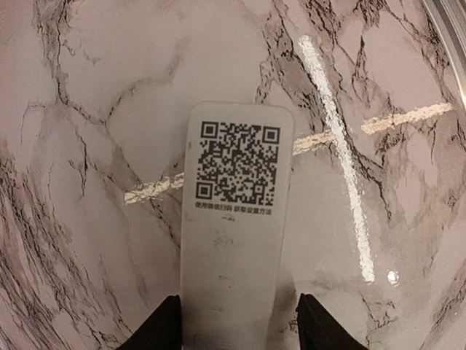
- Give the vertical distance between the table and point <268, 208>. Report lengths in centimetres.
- It's 2.1 cm up.
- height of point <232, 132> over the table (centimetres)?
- Its height is 2.1 cm.
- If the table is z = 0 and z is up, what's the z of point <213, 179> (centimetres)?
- Its height is 2.1 cm.
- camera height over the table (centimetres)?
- It's 9.9 cm up.
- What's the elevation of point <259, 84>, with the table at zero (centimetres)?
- Its height is 0.0 cm.
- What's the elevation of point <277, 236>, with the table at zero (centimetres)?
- It's 2.1 cm up.
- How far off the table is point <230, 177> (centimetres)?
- It's 2.1 cm up.
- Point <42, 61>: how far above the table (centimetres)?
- Its height is 0.0 cm.
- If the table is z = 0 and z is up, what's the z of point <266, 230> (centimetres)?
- Its height is 2.1 cm.
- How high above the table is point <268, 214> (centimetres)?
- It's 2.1 cm up.
